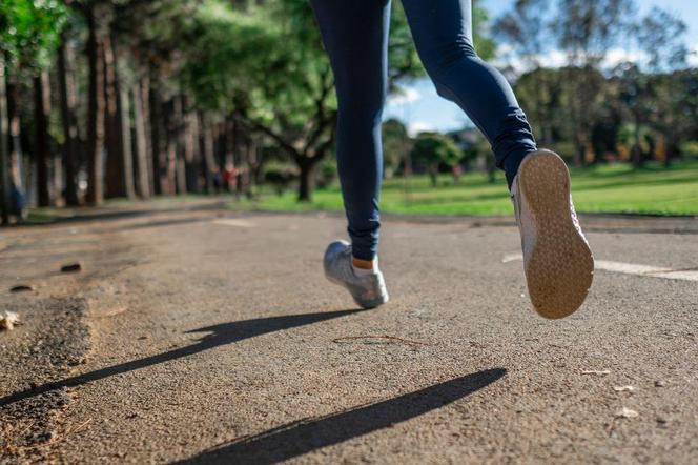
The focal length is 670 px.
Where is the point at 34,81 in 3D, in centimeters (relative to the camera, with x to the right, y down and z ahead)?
(-1122, -538, 2388)

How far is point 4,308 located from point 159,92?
39.5 meters

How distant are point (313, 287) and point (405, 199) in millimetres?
18210

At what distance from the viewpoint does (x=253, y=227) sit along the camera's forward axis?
902cm

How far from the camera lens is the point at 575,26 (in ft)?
156

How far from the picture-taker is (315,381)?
5.50 feet

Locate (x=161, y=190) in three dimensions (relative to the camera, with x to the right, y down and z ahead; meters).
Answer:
(-10.90, -2.41, 38.91)

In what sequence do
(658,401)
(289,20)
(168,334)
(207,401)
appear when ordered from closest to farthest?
(658,401), (207,401), (168,334), (289,20)

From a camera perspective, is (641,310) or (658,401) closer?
(658,401)

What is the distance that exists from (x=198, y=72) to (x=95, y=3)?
14.5ft

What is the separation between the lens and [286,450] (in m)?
1.26

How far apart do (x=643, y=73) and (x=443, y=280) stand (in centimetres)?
5255

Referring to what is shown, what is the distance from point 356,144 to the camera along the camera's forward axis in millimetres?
2484

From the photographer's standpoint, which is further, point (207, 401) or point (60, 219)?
point (60, 219)

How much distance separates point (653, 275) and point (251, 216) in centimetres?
1108

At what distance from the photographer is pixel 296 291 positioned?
3129mm

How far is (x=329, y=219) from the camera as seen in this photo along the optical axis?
1122cm

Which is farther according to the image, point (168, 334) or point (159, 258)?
point (159, 258)

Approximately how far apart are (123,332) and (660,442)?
187 cm

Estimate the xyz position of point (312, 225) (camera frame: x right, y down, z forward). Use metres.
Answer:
(-0.50, -0.09, 9.24)

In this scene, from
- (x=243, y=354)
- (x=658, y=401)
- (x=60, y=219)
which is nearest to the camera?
(x=658, y=401)

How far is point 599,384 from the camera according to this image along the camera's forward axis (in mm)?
1472

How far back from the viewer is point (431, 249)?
4.65 meters
